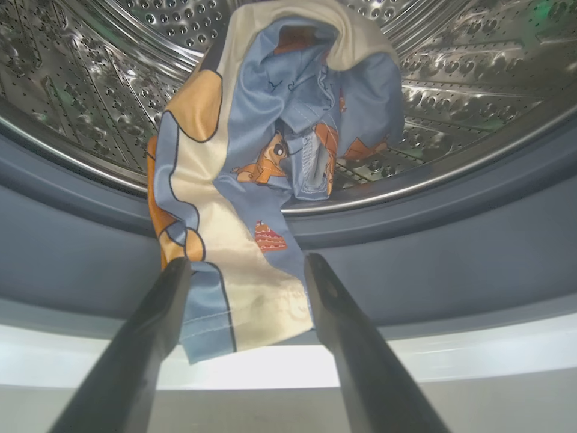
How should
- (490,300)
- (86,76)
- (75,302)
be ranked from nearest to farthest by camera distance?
(75,302)
(490,300)
(86,76)

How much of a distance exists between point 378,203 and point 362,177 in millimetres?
46

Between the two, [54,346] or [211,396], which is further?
[211,396]

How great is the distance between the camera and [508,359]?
0.650 feet

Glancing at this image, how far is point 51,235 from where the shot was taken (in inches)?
4.70

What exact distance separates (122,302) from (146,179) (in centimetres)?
8.2

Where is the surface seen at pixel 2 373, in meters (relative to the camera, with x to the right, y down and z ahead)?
(-0.164, 0.090, 0.141)

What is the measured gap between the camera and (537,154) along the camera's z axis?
158 mm

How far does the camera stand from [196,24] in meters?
0.360

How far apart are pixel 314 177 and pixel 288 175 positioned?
18mm

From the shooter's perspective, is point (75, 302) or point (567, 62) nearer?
point (75, 302)

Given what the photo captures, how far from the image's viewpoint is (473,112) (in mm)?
300

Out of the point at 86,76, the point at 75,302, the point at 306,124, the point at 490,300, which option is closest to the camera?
the point at 75,302

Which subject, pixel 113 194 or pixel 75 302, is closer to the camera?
pixel 75 302

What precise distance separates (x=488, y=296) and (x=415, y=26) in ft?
1.142

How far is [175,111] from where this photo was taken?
16.9 cm

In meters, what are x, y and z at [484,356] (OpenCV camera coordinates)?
(0.131, 0.094, 0.202)

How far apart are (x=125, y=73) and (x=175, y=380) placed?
1.109ft

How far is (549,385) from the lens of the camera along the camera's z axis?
0.606ft

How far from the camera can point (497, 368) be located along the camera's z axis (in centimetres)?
20.2

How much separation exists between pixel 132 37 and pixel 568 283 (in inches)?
18.03

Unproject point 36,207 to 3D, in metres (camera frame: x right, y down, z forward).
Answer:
(-0.114, -0.004, 0.120)

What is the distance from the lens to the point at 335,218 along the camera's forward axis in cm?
19.9
